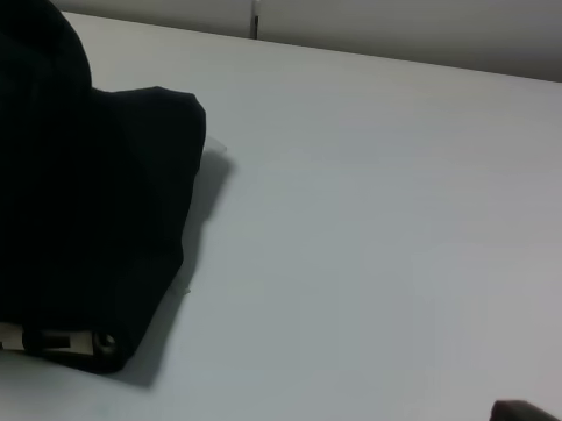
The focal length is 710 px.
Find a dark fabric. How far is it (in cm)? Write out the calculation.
Position in the image: (35, 188)
Edges: (10, 321), (65, 20)
Apparent size = √((65 - 10)² + (321 - 20)²) = 306 px
Real size ≈ 18.0 cm
Distance = focal length × real size / apparent size = 710 × 18.0 / 306 = 41.8 cm
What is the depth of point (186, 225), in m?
0.52
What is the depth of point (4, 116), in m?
0.41
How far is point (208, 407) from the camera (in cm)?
42.5
